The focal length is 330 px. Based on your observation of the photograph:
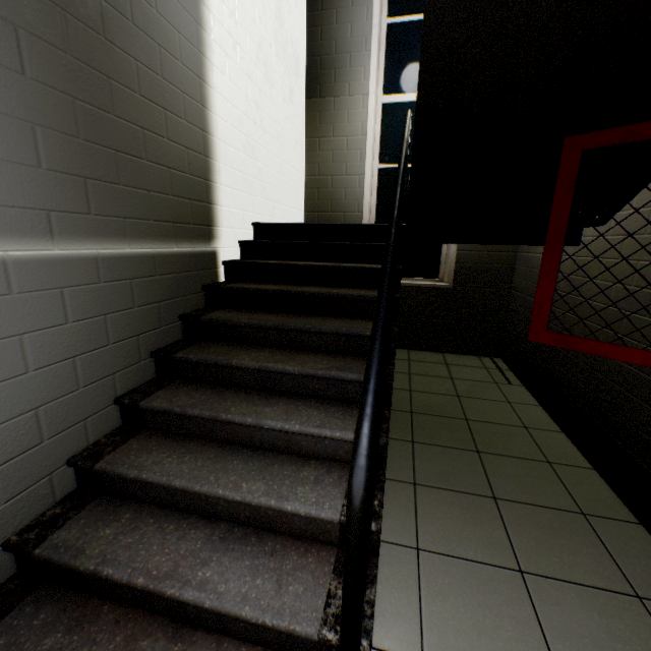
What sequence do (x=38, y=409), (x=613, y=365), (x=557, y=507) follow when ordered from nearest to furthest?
(x=38, y=409) → (x=557, y=507) → (x=613, y=365)

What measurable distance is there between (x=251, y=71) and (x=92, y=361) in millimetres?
2924

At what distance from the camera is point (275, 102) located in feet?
11.7

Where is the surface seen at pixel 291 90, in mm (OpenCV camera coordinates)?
(-420, -2905, 4016)

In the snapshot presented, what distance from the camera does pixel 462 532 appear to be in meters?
1.85

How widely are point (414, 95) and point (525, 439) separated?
174 inches

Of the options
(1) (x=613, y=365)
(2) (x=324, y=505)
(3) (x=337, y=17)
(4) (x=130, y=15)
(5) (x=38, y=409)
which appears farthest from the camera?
(3) (x=337, y=17)

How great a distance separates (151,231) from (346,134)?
3.57 m

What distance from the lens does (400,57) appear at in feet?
14.2

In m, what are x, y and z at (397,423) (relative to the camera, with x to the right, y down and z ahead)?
(0.65, 0.89, 2.95)

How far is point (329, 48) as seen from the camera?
434cm

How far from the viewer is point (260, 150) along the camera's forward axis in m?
3.33

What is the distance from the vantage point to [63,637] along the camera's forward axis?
117 cm

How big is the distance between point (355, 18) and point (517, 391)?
5048 millimetres

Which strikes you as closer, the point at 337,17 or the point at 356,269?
the point at 356,269

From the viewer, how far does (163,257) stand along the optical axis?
2.10 m

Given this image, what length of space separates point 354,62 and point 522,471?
16.6 ft

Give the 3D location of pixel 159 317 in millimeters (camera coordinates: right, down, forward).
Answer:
(-1075, -49, 2104)

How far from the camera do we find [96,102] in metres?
1.57

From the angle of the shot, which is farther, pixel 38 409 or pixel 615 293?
pixel 615 293

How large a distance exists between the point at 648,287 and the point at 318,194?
153 inches

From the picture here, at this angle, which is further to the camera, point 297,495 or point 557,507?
point 557,507

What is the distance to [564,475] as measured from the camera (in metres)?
2.33
